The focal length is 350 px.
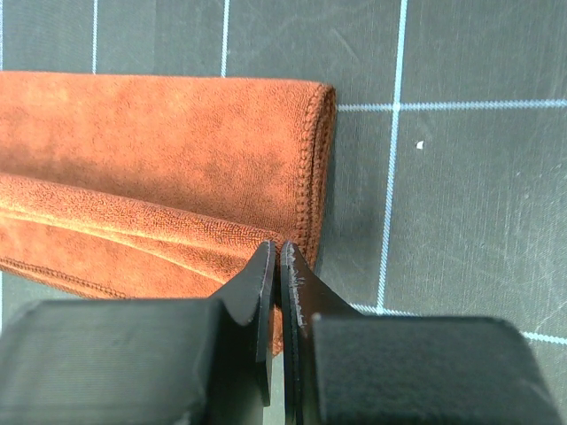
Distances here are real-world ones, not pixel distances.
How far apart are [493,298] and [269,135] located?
14.1cm

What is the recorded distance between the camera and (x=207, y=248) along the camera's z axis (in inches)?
6.76

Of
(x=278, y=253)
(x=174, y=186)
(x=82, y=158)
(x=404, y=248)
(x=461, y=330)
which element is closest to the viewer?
(x=461, y=330)

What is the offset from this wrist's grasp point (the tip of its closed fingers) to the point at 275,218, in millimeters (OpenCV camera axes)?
(-2, -15, 38)

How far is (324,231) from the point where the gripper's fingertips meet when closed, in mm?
53

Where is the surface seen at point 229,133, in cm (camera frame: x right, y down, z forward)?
(-3.2, -4.6, 20.1)

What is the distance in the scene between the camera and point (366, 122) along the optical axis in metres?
0.185

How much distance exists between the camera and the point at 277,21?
0.200 meters

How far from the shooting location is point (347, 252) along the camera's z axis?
0.192m

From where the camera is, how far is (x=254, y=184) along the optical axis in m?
0.194

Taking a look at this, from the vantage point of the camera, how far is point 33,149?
0.256m

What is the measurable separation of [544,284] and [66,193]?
25.3 cm

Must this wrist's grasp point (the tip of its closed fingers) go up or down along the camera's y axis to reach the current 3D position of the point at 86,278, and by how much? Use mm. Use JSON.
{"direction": "down", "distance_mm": 31}

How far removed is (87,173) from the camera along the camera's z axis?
23.7 cm

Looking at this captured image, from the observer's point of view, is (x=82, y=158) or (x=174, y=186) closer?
(x=174, y=186)

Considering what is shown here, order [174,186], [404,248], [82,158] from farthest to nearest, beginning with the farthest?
[82,158] → [174,186] → [404,248]

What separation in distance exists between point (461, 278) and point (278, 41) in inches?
6.45

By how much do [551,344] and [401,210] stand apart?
9.1 cm

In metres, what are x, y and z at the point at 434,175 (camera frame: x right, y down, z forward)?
(0.076, -0.018, 0.175)

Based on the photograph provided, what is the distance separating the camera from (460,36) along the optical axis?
16.8cm

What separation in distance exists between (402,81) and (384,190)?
0.188ft

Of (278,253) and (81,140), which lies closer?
(278,253)

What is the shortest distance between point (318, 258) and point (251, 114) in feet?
0.297

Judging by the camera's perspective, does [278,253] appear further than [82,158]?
No

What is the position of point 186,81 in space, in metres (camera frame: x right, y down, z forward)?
(-0.061, -0.081, 0.214)

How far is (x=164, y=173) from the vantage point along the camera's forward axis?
8.49 inches

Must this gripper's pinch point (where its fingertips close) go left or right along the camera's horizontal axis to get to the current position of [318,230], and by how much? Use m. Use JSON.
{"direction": "right", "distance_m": 0.021}
